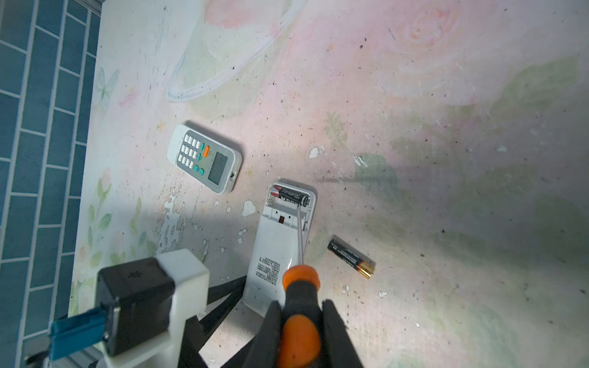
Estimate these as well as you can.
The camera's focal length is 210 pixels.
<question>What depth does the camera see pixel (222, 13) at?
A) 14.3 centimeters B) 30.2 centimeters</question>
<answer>B) 30.2 centimeters</answer>
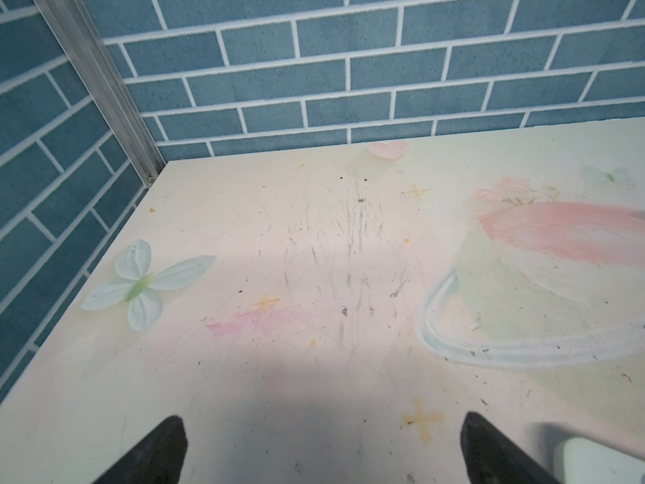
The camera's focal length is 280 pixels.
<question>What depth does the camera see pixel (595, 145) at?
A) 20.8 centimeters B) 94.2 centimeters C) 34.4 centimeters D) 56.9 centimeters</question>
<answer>C) 34.4 centimeters</answer>
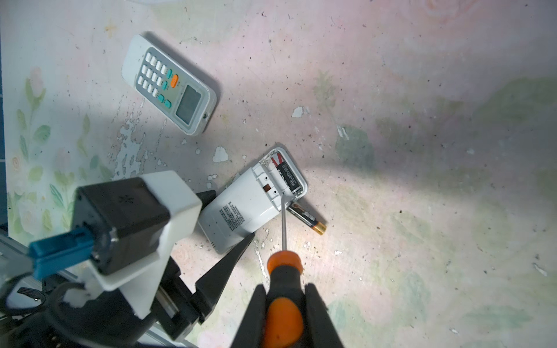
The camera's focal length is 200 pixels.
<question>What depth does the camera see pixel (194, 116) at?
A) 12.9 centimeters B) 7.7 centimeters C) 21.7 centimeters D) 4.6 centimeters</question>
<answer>C) 21.7 centimeters</answer>
